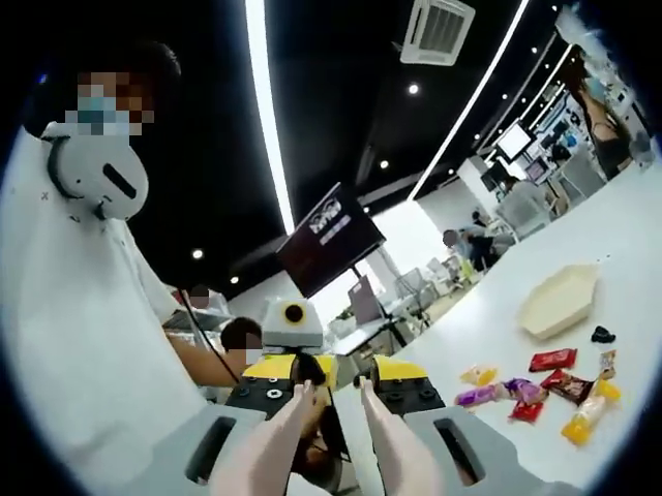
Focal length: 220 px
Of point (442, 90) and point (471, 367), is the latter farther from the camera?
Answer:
no
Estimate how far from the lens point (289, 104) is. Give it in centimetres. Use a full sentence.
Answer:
Measured from the camera, point (289, 104) is 192 centimetres away.
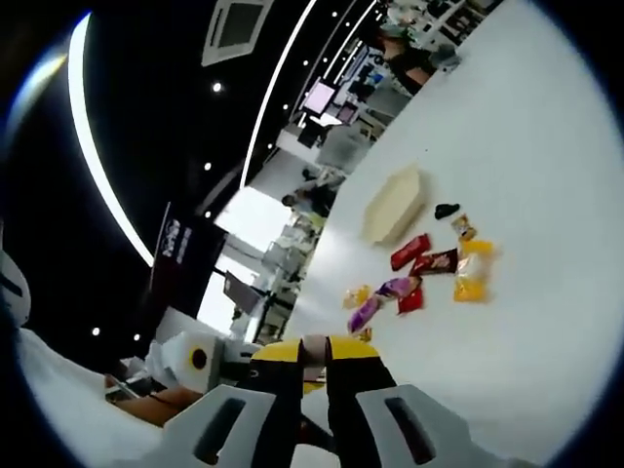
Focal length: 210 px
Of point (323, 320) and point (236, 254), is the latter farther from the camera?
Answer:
yes
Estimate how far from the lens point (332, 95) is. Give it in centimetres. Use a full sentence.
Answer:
Measured from the camera, point (332, 95) is 233 centimetres away.
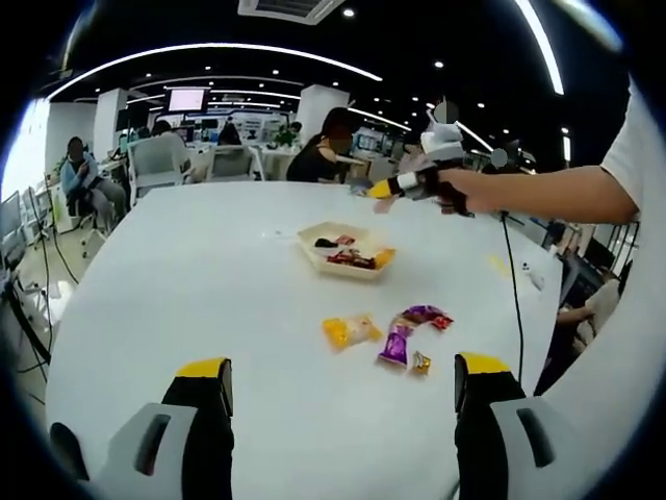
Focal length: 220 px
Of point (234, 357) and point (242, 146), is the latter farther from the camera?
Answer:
yes
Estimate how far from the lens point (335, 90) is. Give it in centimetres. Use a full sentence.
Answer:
Measured from the camera, point (335, 90) is 443 centimetres away.
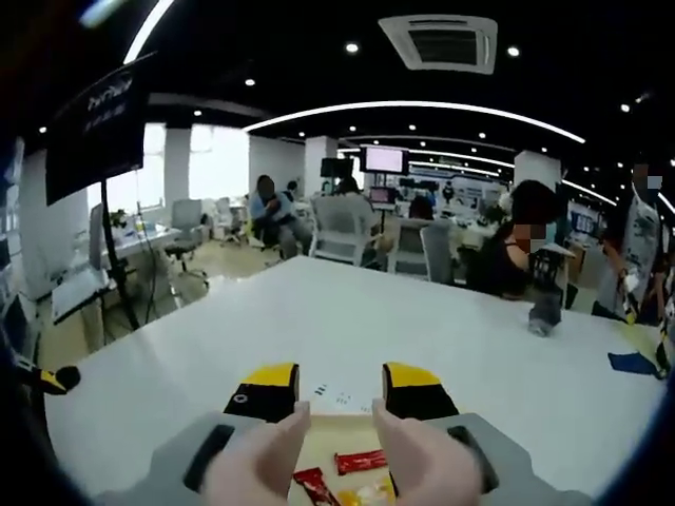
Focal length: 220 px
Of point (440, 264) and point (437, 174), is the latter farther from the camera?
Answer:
yes
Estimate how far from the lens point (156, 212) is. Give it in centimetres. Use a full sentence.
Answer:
Measured from the camera, point (156, 212) is 319 centimetres away.
